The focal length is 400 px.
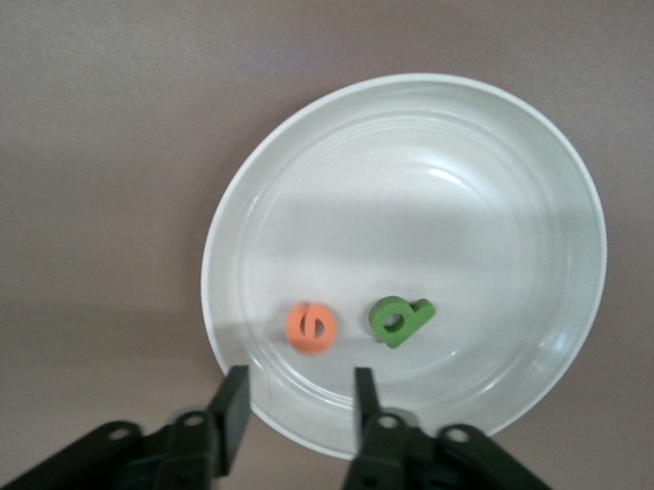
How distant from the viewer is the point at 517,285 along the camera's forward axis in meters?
0.214

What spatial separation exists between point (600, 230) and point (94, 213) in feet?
0.808

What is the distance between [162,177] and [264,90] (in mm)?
64

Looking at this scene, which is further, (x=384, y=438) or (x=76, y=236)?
(x=76, y=236)

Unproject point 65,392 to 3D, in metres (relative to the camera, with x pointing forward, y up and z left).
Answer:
(0.217, -0.081, 0.146)

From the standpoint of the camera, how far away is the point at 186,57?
0.178 meters

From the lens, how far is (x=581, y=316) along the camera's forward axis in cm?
20.4

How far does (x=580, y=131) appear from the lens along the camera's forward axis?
0.664 ft

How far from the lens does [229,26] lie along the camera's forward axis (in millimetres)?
176

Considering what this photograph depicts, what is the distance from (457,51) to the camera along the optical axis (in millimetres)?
188

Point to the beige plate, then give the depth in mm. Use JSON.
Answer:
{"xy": [491, 204], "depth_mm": 202}

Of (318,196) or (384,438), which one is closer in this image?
(384,438)

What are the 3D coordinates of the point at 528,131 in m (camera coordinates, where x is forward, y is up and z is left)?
(0.180, 0.053, -0.091)

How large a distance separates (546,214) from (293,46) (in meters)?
0.148

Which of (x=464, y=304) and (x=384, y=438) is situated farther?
(x=464, y=304)

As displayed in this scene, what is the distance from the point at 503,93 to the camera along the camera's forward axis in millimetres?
168

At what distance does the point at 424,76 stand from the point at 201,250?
0.133 m

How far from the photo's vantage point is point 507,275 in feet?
0.700
